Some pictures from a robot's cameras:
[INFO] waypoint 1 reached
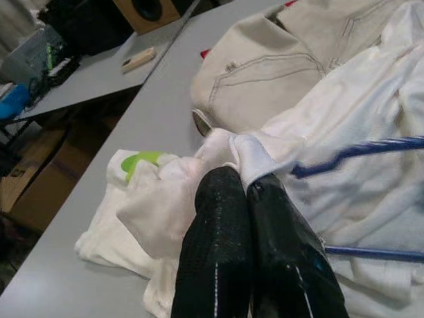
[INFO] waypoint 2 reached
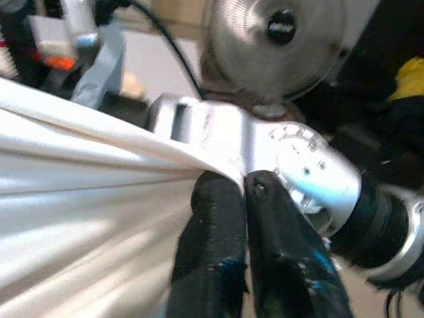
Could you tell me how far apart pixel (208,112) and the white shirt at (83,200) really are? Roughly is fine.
Approximately 6cm.
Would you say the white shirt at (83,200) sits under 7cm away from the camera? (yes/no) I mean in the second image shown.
No.
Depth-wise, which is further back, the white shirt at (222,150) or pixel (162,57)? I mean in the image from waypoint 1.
Pixel (162,57).
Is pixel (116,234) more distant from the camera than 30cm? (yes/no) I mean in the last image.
No.
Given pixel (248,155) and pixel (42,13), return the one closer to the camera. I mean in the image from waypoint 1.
Pixel (248,155).
